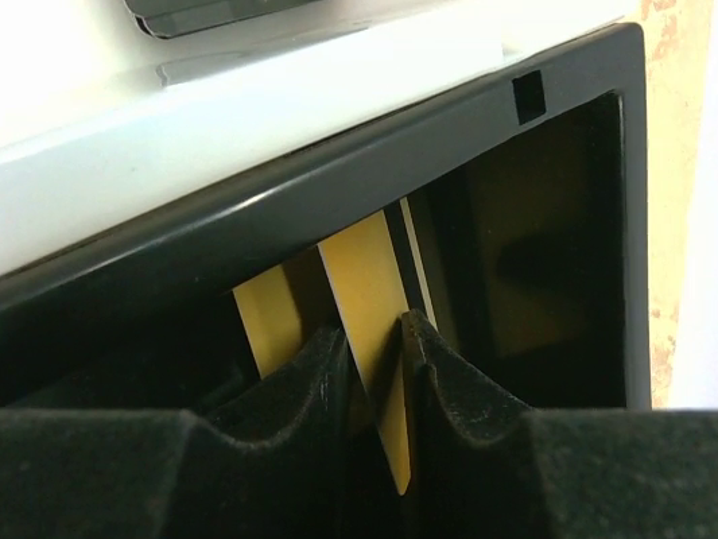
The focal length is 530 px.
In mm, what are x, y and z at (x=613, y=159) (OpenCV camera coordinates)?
(49, -21, 100)

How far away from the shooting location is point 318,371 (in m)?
0.10

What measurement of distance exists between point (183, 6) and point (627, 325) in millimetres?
118

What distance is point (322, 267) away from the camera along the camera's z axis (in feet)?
0.38

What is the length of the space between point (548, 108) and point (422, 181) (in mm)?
29

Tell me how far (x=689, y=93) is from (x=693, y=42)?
0.03m

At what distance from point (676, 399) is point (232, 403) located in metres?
0.35

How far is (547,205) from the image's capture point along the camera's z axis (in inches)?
4.60

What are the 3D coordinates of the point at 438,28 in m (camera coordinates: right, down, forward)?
(0.010, -0.031, 0.068)

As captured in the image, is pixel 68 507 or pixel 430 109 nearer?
pixel 68 507

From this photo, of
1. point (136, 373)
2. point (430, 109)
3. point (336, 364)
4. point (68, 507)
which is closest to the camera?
point (68, 507)

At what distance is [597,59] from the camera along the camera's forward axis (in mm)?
87

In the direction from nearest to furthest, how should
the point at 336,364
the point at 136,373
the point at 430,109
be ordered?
the point at 430,109 < the point at 336,364 < the point at 136,373

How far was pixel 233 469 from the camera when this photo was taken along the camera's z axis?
0.155ft

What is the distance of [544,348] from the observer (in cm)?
14.0

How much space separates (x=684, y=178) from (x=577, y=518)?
30.6 centimetres

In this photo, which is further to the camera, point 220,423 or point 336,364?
point 336,364

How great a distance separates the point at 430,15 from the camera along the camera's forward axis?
0.219ft

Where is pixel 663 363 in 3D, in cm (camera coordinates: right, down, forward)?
(18.7, 5.8, 31.6)

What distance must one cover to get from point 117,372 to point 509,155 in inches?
4.08

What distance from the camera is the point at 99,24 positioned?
10.9 cm

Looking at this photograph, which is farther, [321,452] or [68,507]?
[321,452]

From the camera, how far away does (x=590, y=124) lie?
0.327 feet
